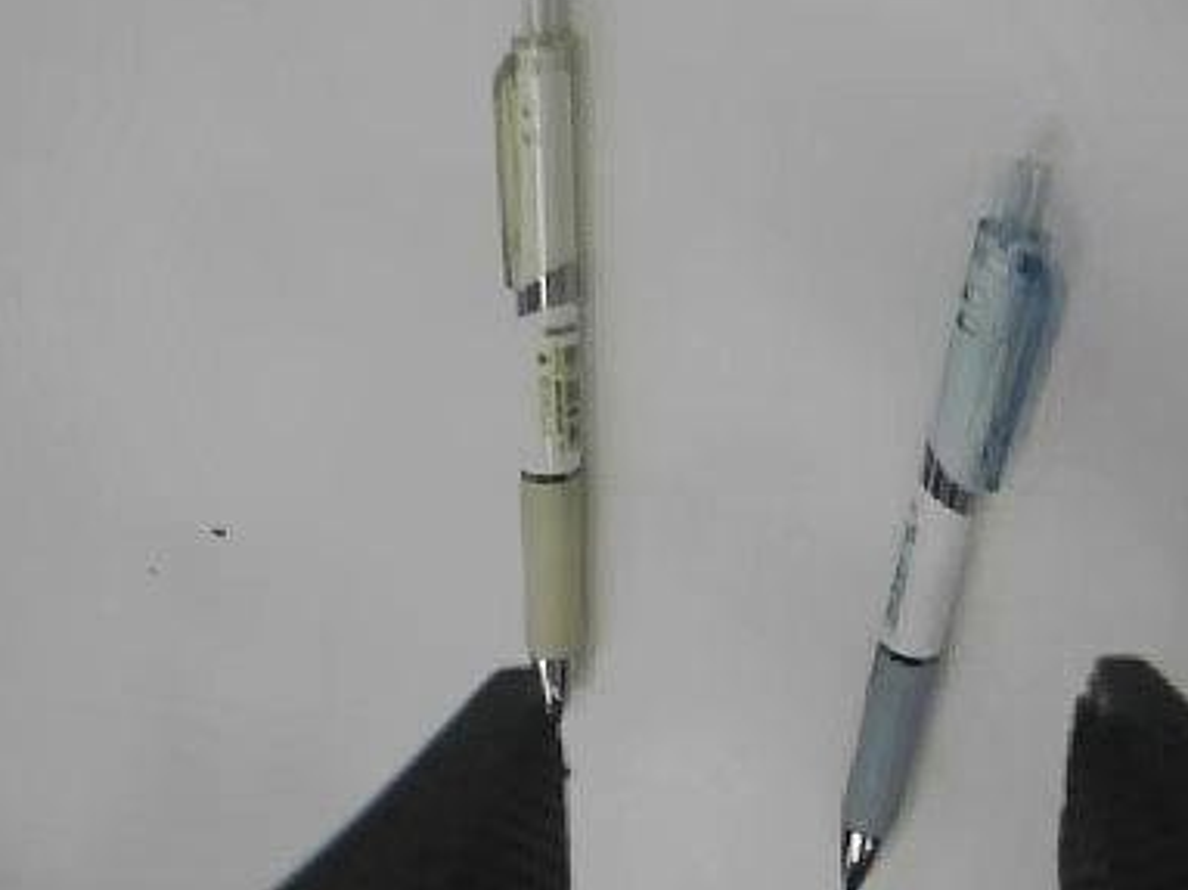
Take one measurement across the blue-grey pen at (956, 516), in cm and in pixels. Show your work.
Actual span: about 14.1 cm
Endpoints: (874, 862), (1041, 162)
Span in pixels = sqrt((1041 - 874)^2 + (862 - 162)^2) = 720 px
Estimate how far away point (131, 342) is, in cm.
32.3
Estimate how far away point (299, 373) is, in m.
0.314
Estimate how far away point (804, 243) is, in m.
0.280
